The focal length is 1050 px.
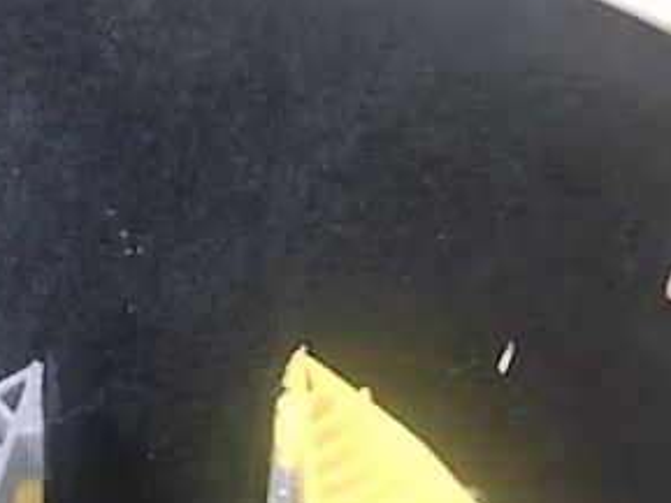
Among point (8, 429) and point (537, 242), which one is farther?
point (537, 242)

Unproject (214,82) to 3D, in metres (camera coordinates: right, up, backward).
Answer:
(-0.015, 0.022, -0.134)

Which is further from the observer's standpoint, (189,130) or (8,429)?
(189,130)

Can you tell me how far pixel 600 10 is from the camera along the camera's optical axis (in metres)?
0.144

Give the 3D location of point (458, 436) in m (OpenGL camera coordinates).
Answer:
(0.015, -0.023, -0.138)

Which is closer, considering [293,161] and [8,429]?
[8,429]

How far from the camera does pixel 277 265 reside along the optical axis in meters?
0.135

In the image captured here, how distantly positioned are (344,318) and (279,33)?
0.038m

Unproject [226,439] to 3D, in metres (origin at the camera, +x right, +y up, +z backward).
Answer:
(-0.014, -0.024, -0.133)

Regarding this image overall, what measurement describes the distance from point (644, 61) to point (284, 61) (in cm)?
4.6

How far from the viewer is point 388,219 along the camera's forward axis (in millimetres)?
137

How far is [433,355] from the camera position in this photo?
138 mm

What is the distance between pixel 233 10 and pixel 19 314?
4.7cm

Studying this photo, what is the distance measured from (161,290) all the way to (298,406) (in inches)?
1.00

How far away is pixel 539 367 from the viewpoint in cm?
14.0

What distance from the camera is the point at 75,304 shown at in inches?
5.10

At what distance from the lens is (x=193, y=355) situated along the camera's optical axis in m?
0.132

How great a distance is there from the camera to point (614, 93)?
0.143m

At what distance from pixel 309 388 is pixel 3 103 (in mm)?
52

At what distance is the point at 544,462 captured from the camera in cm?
14.0

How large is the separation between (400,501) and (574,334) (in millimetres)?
46
